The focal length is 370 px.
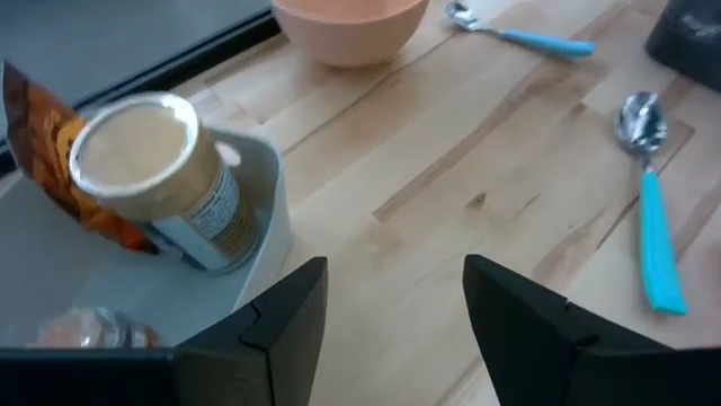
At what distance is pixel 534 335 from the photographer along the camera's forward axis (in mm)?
69

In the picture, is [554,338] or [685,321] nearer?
[554,338]

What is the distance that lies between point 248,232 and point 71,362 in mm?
205

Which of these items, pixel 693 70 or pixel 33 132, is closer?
pixel 33 132

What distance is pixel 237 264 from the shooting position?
24.2cm

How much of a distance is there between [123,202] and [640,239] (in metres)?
0.319

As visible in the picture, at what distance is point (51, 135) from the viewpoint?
0.188 metres

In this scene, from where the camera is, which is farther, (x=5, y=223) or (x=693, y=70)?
(x=693, y=70)

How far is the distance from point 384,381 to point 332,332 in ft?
0.142

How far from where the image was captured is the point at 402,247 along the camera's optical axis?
0.261 meters

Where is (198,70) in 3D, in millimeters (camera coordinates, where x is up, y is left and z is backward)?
(132, 161, -354)

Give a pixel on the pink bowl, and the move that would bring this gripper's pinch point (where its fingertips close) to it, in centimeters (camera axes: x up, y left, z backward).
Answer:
[350, 26], offset (15.6, 2.0, -16.8)

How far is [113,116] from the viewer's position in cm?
17.5

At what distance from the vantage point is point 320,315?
0.093 metres

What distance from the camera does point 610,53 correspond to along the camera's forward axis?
0.367 meters

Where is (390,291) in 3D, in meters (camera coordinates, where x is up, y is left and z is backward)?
(-0.057, -0.018, -0.245)

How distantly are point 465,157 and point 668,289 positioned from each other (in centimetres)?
16.1

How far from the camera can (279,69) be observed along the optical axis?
359 millimetres
